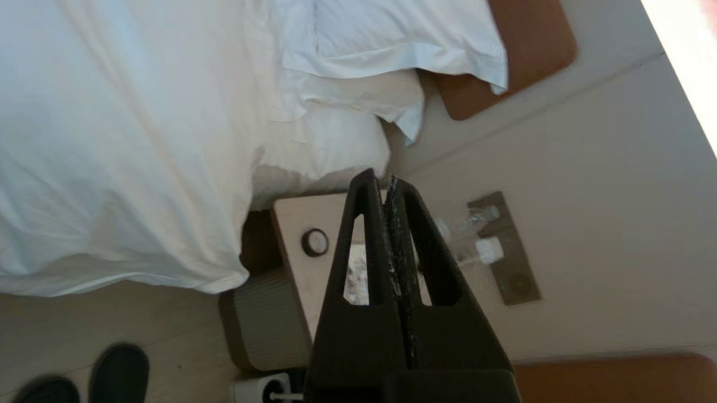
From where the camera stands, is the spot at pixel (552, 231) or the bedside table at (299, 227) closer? the bedside table at (299, 227)
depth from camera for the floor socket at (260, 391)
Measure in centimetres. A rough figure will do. about 100 cm
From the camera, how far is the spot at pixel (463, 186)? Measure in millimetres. about 1061 mm
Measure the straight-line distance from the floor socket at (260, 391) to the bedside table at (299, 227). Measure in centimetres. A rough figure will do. about 51 cm
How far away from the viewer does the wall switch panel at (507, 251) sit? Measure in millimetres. about 1008 mm
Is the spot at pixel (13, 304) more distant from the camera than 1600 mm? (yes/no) no
